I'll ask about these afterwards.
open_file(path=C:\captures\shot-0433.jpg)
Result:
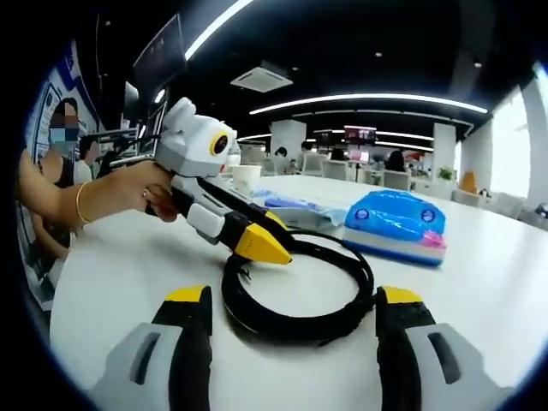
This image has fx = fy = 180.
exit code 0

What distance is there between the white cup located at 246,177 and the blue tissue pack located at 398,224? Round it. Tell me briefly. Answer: 1 ft
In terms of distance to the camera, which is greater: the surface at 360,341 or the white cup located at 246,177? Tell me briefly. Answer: The white cup located at 246,177 is the farther one.
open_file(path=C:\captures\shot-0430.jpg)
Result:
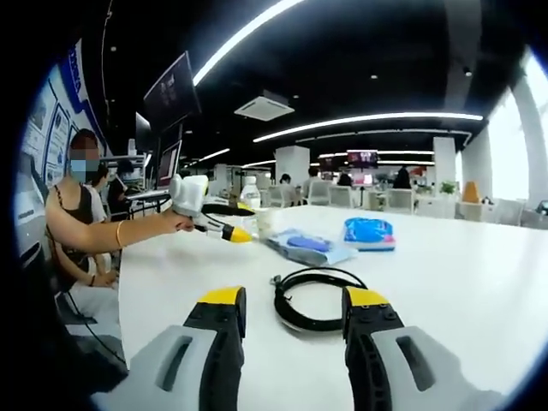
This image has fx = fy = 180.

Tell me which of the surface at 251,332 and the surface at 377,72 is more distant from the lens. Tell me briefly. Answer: Looks like the surface at 377,72.
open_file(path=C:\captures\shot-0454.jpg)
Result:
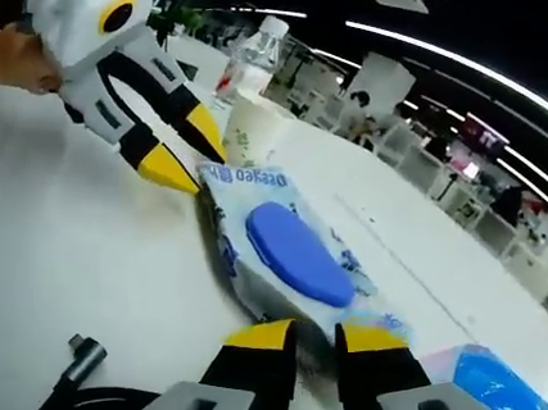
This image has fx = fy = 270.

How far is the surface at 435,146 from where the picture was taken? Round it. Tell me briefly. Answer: Its depth is about 7 ft.
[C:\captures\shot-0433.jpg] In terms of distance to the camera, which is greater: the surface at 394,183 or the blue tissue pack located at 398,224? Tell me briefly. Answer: The surface at 394,183 is deeper.
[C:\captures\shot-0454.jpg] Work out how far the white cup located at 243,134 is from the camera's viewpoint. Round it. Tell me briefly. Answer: It's about 1 ft away.
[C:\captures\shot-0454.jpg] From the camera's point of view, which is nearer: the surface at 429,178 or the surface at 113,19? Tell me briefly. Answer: The surface at 113,19, by the look of it.
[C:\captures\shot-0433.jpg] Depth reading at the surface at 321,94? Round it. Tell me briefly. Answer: That's 13 ft.
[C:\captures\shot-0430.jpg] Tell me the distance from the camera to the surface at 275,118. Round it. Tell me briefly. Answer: Close to 14 ft.
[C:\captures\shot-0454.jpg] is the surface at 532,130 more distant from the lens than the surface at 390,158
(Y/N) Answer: Y
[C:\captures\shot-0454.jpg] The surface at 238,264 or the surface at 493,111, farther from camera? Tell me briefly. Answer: The surface at 493,111 is the more distant one.
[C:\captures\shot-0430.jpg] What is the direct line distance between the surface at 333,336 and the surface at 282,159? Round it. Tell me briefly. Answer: Just about 18 ft.
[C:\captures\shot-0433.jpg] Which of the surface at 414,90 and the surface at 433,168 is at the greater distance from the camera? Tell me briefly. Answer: Farther: the surface at 433,168
